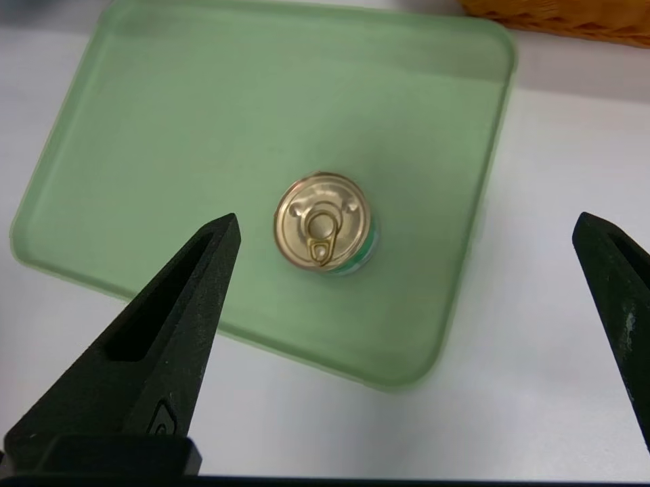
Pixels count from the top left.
[request] Can you tell how far the tray seen at (134, 136) is from the camera? (Unit: inches) Number only.
[reply] 15.7
[request] camera to the can seen at (323, 222) distance pls
(Unit: inches) Number only.
[reply] 11.2
[request] Next: point (456, 200) or point (516, 410), which is closer to the camera?
[reply] point (516, 410)
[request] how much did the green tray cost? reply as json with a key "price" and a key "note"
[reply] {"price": null, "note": "can't tell the price from the photo"}
[request] Please tell me the depth of point (521, 436) as seen from the camera. (Unit: inches) Number only.
[reply] 9.9
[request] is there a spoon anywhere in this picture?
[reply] no, there's no spoon in view.
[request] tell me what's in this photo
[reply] a small can with a gold pull-tab lid sits on a green tray on a white surface, with dark gripper fingers at the sides and part of an orange-brown woven-looking object at the top right.
